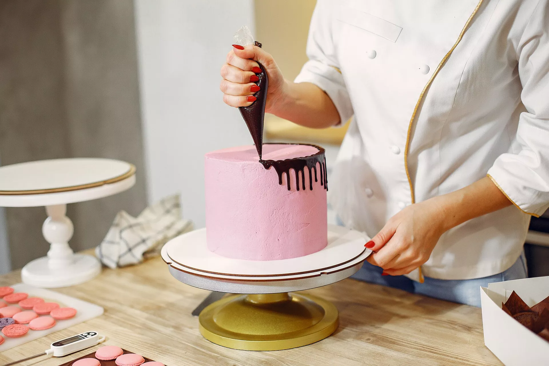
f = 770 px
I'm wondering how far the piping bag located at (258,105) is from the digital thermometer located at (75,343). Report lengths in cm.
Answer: About 40.8 centimetres apart.
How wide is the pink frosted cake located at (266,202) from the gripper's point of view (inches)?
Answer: About 6.4 inches across.
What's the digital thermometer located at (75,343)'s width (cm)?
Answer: About 2.2 centimetres across.
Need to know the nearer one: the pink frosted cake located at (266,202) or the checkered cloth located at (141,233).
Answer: the pink frosted cake
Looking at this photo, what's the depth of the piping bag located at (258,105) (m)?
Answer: Approximately 1.043 metres.
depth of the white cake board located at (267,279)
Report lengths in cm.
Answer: The white cake board located at (267,279) sits about 97.3 centimetres away.
